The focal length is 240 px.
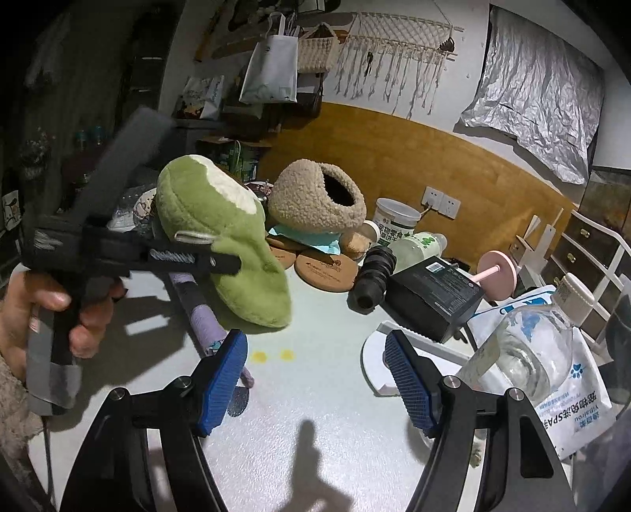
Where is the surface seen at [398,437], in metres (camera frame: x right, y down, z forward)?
(0.068, 0.142, 0.164)

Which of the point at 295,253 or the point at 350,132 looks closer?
the point at 295,253

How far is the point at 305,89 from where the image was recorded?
1.029 meters

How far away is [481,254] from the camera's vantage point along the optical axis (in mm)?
920

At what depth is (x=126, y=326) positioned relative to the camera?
18.8cm

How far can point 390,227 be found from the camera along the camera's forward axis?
0.415 metres

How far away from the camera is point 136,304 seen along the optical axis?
0.215 m

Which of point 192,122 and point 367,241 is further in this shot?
point 192,122

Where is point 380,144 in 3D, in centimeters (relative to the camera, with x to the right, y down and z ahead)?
(28.8, -58.4, 99.1)

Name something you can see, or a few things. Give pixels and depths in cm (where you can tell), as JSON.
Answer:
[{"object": "white tub", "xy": [396, 221], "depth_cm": 40.8}, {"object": "purple knitted tube", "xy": [199, 315], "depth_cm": 19.9}, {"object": "white corner tray", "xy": [379, 355]}, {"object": "black ribbed roll", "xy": [373, 276], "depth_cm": 30.2}, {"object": "beige fleece pouch", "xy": [316, 197], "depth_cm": 32.1}, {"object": "clear water bottle", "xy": [529, 347]}]

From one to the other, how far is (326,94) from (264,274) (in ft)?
3.911

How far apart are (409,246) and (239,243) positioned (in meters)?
0.251

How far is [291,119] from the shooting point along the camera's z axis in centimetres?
115.0

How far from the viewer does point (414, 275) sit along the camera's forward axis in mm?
299

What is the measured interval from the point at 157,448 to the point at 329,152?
1.267m

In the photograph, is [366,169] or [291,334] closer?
[291,334]

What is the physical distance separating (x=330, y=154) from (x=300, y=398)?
1180mm

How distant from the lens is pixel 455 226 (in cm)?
94.9
